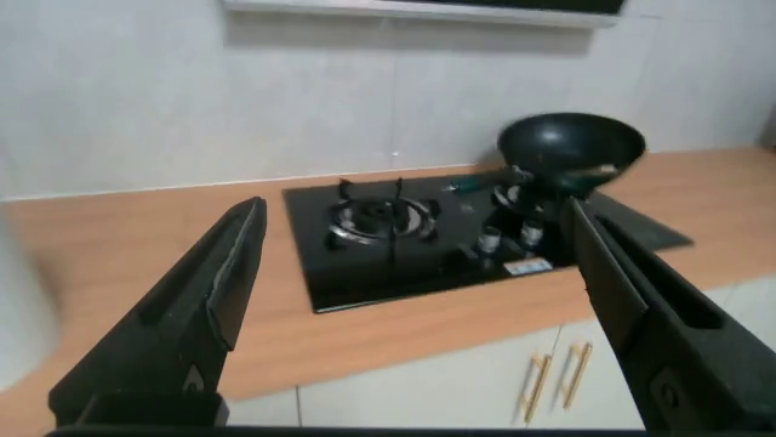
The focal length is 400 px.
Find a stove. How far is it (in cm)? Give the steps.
Position in the image: (400, 238)
Opposite edges: (298, 252), (558, 205)
Apparent size = √((558 − 298)² + (252 − 205)²) = 264 px
Actual size ≈ 47.3 cm
Depth = focal length × actual size / apparent size = 400 × 47.3 / 264 = 71.7 cm
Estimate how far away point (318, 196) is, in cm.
83.3
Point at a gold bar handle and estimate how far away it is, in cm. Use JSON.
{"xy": [583, 352], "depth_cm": 63.1}
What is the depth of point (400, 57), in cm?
92.3
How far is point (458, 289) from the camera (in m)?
0.60
